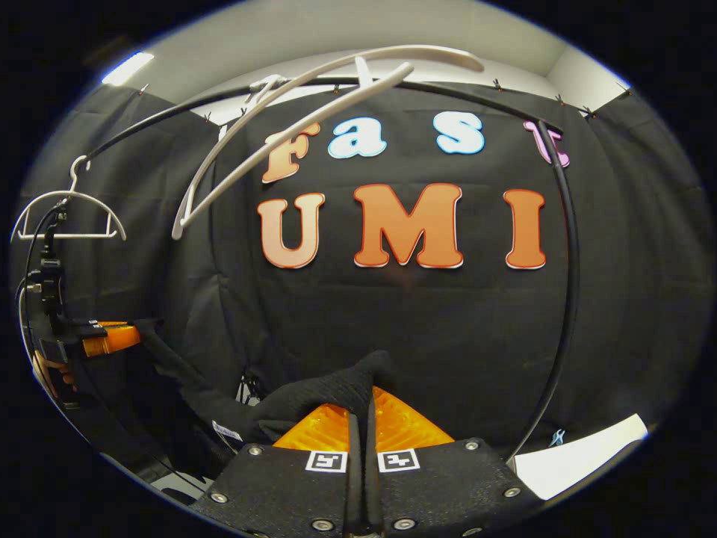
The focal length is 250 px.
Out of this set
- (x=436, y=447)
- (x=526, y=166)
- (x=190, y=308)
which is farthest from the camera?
(x=190, y=308)

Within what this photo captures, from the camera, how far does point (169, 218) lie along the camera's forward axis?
0.82m

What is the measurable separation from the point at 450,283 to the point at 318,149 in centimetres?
81.7

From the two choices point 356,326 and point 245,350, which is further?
point 245,350

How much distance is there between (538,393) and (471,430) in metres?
0.35

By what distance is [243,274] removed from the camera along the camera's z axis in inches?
40.07

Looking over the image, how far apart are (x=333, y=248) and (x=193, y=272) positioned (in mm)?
678

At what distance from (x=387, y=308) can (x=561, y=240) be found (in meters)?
0.73

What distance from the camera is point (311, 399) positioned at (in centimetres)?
11.1

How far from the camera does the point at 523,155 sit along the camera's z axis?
67.7cm

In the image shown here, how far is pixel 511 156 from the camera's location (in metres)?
0.69

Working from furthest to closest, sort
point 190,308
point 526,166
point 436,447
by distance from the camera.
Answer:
point 190,308
point 526,166
point 436,447

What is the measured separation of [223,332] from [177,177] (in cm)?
90.8

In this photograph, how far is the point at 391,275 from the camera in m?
0.80

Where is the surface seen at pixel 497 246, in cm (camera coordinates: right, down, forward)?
(47.1, -9.1, 71.5)

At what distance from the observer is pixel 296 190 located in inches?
36.05

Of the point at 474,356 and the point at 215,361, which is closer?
the point at 474,356

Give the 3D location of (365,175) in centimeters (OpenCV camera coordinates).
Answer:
(2.7, -39.7, 83.8)

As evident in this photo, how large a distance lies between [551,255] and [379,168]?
0.74 m

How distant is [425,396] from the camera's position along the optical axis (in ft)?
2.58

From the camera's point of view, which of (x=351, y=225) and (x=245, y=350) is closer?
(x=351, y=225)

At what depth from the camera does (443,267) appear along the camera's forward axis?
75.1 centimetres

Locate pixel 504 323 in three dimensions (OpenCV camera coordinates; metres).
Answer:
(0.514, 0.212, 0.709)
